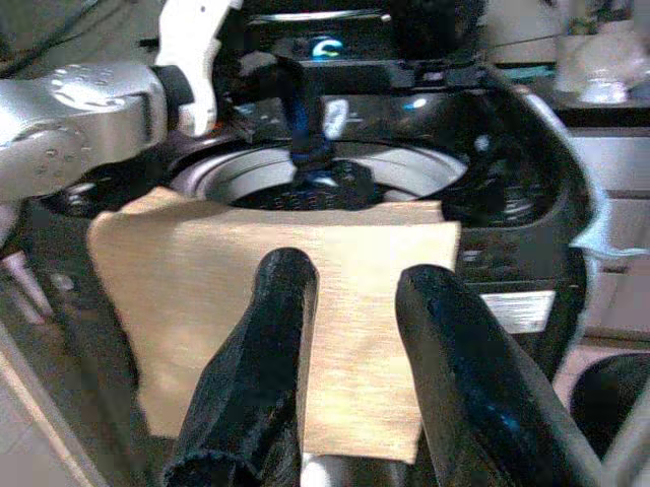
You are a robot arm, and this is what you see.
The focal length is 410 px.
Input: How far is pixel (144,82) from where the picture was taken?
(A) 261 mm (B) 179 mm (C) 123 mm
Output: A
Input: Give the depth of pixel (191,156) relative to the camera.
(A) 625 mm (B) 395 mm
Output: A
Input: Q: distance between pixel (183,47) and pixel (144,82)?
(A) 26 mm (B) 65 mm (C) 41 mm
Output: C
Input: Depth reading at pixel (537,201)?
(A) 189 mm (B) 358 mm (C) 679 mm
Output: B
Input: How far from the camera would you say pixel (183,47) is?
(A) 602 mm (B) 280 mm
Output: B
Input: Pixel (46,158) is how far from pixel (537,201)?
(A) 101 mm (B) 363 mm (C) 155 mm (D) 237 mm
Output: B
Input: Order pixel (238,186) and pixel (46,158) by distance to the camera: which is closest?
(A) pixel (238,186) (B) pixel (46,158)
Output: B
